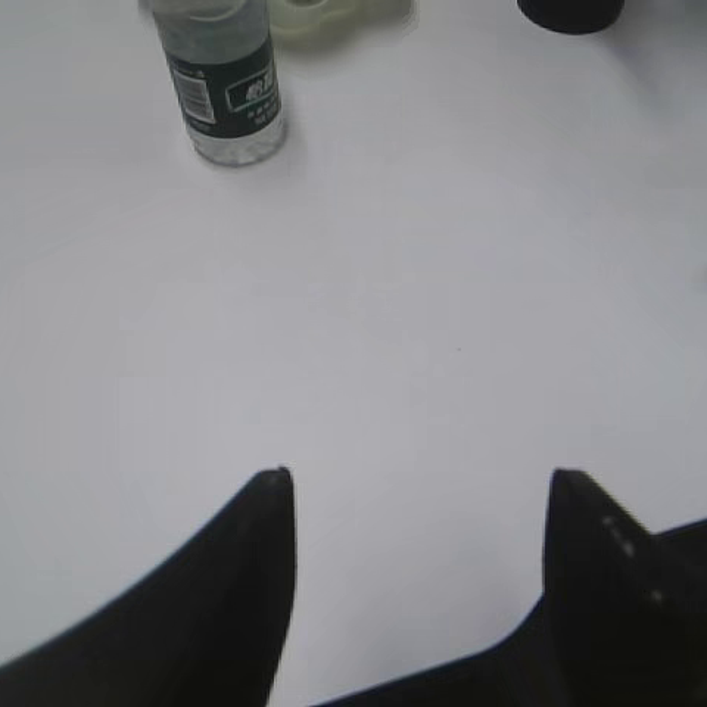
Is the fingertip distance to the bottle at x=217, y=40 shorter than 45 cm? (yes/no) Yes.
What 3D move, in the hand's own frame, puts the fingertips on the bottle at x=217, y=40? 9.7 cm to the left, 7.7 cm up, 29.1 cm forward.
